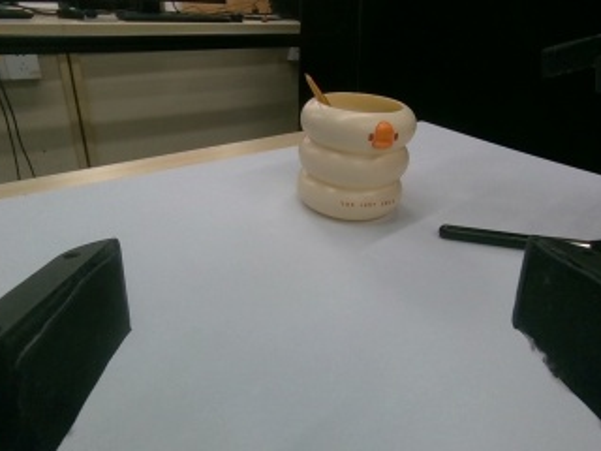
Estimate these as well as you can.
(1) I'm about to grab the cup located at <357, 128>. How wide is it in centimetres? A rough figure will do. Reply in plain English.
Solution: Width-wise, the cup located at <357, 128> comes in at 10 cm.
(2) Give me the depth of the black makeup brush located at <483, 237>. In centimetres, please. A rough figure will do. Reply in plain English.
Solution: The estimated depth of the black makeup brush located at <483, 237> from the camera is 35 cm.
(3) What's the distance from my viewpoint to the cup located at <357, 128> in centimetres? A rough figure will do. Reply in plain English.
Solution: Looking through the camera, the cup located at <357, 128> is about 33 cm away.
